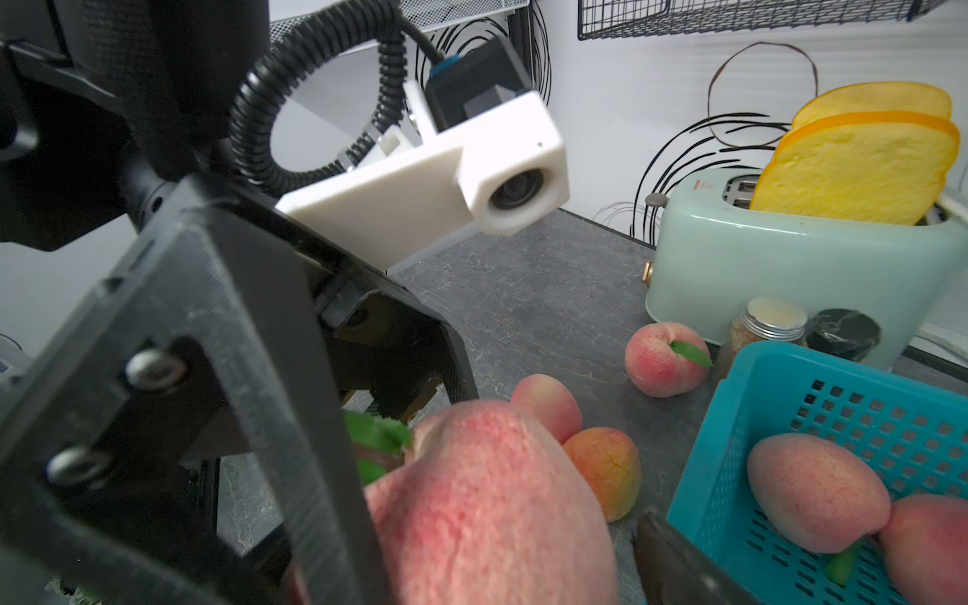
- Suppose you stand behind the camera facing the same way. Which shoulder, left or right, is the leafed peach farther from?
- Left.
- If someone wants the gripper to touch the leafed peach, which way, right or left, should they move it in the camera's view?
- Right.
